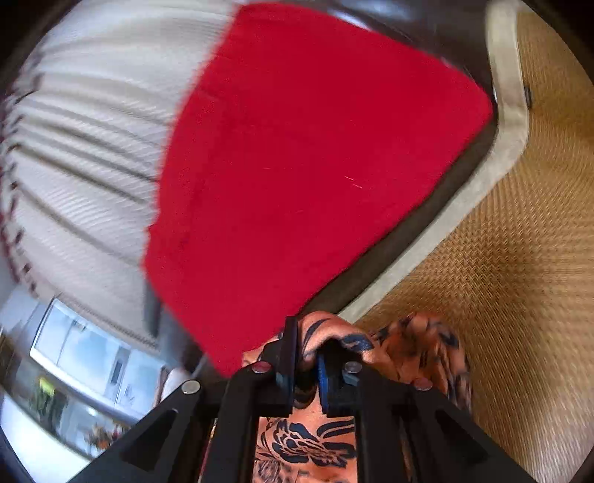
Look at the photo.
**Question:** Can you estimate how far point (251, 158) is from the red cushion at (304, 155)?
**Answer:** about 10.0 cm

